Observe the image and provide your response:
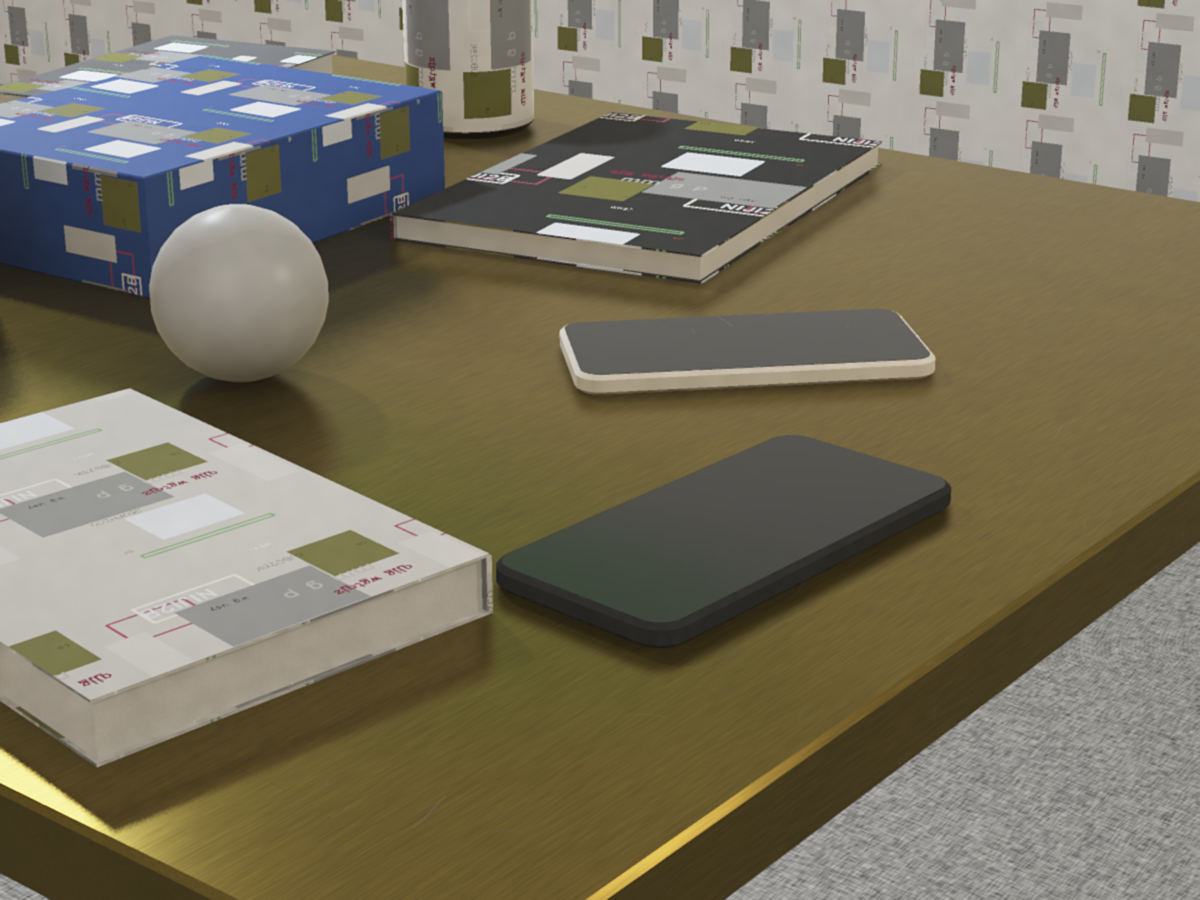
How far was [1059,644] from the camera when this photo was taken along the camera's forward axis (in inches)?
28.79

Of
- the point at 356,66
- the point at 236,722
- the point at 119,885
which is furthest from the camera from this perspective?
the point at 356,66

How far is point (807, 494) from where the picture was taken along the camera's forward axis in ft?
2.493

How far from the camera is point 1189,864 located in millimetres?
2107

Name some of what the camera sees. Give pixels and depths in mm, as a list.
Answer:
- phone [743, 351]: 899 mm

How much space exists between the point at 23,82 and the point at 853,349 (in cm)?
61.1

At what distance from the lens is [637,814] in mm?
581

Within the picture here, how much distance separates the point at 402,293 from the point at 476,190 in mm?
131

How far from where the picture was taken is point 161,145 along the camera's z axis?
1027 mm

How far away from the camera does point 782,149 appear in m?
1.191

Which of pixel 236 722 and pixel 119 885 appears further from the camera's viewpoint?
pixel 236 722

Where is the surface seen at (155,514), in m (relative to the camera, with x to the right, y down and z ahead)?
(-0.142, 0.021, 0.715)

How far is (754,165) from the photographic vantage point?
1159 millimetres

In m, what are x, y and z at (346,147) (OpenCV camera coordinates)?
(-0.123, -0.146, 1.081)

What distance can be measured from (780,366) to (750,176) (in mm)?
277

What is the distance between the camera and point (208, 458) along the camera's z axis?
2.492 ft

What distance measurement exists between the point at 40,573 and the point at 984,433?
1.164 ft

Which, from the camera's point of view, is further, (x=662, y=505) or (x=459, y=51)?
(x=459, y=51)
